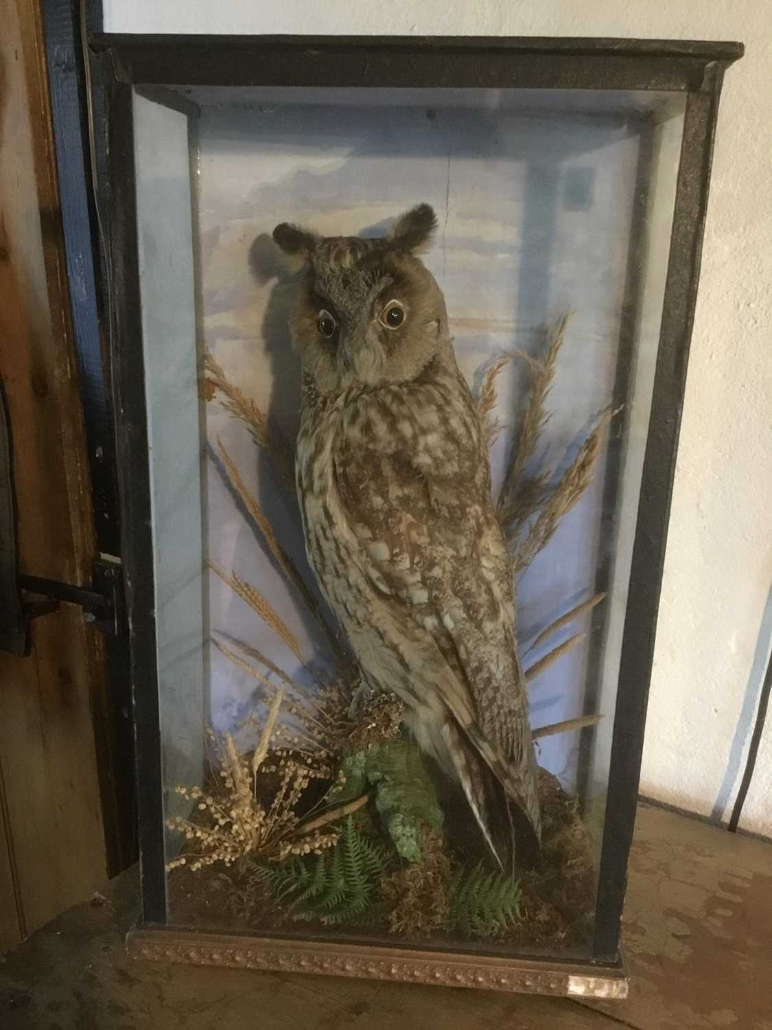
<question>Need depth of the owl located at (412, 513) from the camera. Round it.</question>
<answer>0.54 m</answer>
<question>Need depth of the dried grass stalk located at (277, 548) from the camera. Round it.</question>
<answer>0.62 m</answer>
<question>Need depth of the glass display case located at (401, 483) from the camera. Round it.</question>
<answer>0.54 m</answer>
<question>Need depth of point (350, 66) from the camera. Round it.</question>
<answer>0.44 m</answer>
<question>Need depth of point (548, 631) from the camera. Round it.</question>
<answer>0.59 m</answer>
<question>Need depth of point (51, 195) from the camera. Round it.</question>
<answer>0.65 m</answer>
